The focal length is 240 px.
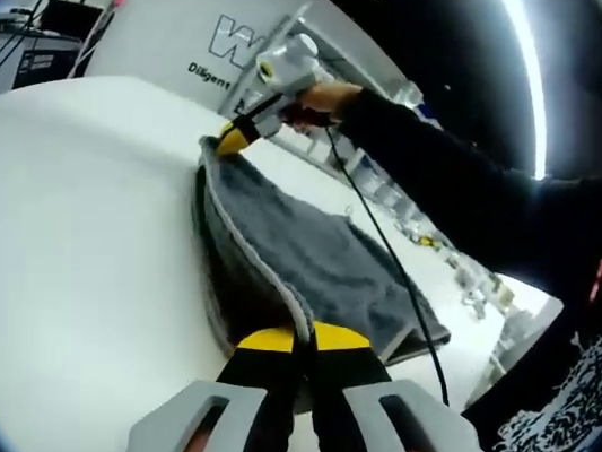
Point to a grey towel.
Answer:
[308,253]

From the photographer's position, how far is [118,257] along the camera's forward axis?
0.117 meters

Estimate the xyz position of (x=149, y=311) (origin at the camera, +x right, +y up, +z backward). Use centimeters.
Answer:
(-8.3, -4.7, -10.6)

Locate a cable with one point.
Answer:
[398,264]

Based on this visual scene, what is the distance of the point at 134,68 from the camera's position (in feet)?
5.321

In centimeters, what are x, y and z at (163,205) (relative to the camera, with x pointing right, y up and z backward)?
(-12.7, 1.8, -19.5)

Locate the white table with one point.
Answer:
(60, 219)

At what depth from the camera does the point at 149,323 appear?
3.95 inches

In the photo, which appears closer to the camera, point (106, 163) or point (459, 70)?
point (106, 163)

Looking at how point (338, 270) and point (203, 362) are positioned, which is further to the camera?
point (338, 270)

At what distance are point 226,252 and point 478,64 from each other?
10.205 feet

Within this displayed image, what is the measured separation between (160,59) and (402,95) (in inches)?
109.90

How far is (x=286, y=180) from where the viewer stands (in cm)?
58.8

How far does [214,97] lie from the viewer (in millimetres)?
2247

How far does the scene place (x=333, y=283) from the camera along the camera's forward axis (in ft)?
0.808

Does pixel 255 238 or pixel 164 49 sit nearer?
pixel 255 238

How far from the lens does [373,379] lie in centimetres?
6.5

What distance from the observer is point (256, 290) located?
0.425 ft

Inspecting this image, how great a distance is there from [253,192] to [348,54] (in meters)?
3.100

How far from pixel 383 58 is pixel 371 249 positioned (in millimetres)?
3412
